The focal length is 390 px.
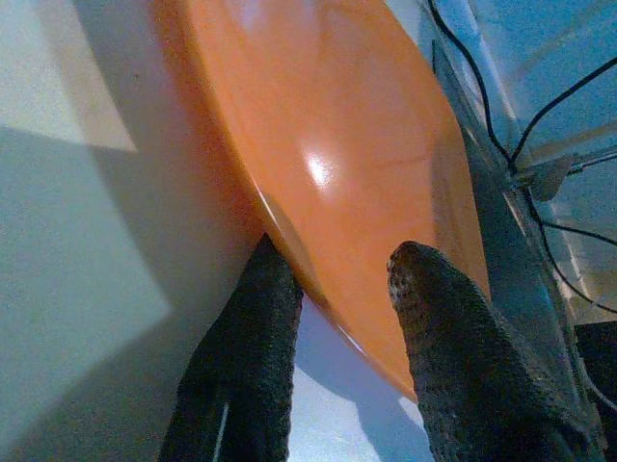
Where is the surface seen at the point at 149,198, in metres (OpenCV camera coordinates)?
(-0.036, -0.008, 0.088)

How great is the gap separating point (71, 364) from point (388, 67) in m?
0.21

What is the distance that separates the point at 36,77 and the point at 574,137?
0.60 meters

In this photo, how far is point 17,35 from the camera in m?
0.08

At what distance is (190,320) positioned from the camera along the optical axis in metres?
0.09

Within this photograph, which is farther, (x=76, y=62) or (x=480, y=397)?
(x=76, y=62)

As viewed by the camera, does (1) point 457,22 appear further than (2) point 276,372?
Yes

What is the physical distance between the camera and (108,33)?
90 millimetres

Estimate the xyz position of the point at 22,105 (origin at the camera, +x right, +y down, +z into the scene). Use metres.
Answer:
(-0.054, -0.025, 0.074)

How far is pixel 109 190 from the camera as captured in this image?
0.08m

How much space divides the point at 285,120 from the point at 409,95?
129 mm

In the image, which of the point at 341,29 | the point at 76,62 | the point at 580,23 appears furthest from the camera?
the point at 580,23

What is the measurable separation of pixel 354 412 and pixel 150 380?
6.7 centimetres

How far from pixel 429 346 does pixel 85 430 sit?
63 mm

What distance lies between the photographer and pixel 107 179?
3.24 inches

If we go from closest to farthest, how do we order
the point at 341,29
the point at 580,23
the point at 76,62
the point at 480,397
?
the point at 480,397
the point at 76,62
the point at 341,29
the point at 580,23

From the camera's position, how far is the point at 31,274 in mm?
68

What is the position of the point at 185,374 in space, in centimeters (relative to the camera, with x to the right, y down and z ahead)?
(-1.9, 2.2, 6.0)

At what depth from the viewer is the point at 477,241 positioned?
0.24 m

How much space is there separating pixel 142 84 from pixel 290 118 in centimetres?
4.9

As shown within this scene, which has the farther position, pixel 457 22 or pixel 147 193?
pixel 457 22

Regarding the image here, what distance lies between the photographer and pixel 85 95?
8.3 cm

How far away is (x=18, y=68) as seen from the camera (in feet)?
0.24
